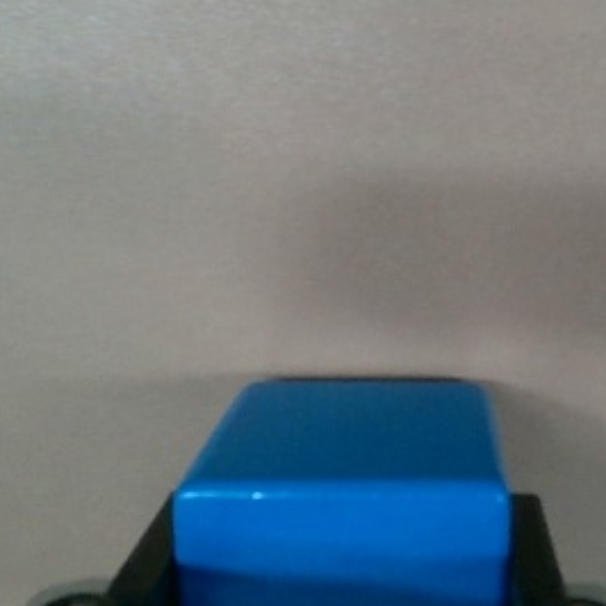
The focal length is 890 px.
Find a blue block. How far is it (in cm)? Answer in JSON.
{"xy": [345, 504], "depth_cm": 12.9}
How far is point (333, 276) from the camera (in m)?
0.175
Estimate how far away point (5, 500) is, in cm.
18.4
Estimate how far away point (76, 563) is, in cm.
18.5
